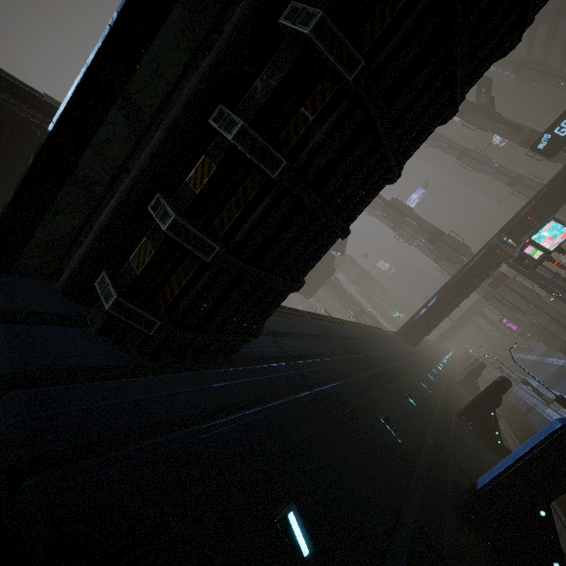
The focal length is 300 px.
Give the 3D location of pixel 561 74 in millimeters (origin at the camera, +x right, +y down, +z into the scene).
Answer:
(42250, -31514, 44163)

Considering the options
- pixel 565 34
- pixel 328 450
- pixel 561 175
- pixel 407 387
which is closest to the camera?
pixel 328 450

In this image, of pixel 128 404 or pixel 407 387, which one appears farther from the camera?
pixel 407 387

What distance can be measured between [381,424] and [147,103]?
33.0ft

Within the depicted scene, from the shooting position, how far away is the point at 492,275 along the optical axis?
116 ft

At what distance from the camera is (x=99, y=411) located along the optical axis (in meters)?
3.49

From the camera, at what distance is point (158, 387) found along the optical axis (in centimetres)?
434

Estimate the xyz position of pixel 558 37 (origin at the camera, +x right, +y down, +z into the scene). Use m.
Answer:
(44.96, -39.98, 47.42)

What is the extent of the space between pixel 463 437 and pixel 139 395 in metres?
16.3

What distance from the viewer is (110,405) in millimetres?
3641

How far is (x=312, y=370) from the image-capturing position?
8550 mm

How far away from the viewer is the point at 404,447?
30.4ft

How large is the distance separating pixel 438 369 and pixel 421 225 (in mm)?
18831

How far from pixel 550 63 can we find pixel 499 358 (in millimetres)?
58405

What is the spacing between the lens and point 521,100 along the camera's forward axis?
228 feet

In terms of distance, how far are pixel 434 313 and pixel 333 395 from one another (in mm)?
24555

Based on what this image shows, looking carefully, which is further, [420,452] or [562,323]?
[562,323]

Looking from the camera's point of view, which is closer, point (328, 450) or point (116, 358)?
point (116, 358)

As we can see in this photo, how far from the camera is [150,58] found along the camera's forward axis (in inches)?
143

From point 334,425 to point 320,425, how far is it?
0.93m

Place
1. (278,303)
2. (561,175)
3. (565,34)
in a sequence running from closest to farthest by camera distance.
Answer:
(278,303)
(561,175)
(565,34)

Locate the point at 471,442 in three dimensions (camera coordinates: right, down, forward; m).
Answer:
(9.79, 8.25, 15.41)

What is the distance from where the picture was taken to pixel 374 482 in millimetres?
6607
